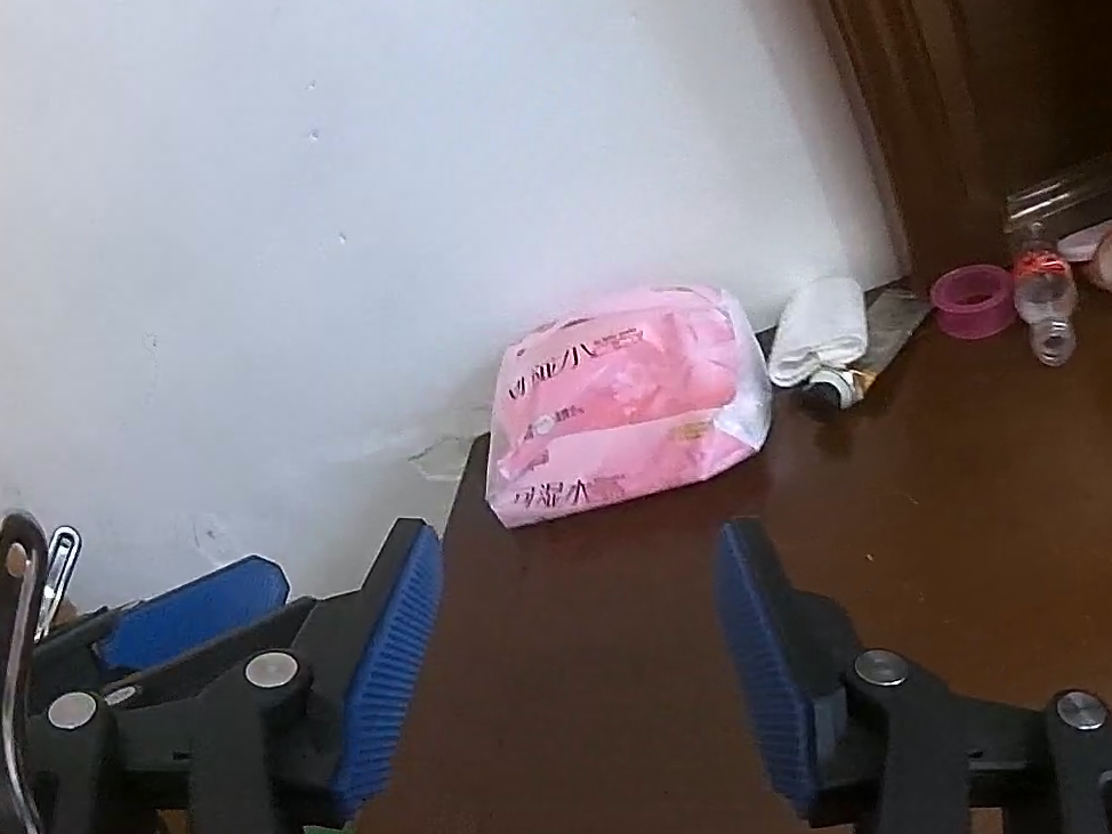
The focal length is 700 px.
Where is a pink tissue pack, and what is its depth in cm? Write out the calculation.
Location: (636, 401)
Edge pixels: (594, 304), (641, 497)
Apparent span = √((641 − 594)² + (497 − 304)²) = 199 px
Actual span ≈ 9.7 cm
Depth = focal length × actual span / apparent span = 700 × 9.7 / 199 = 34.1 cm
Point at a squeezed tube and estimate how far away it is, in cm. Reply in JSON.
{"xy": [875, 345], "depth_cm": 32.5}
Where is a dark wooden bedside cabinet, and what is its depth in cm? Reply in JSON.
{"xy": [981, 556], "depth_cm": 21.0}
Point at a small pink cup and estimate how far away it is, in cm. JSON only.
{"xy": [969, 300], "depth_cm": 31.9}
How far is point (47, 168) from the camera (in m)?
0.37
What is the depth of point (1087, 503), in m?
0.20
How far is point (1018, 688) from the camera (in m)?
0.16
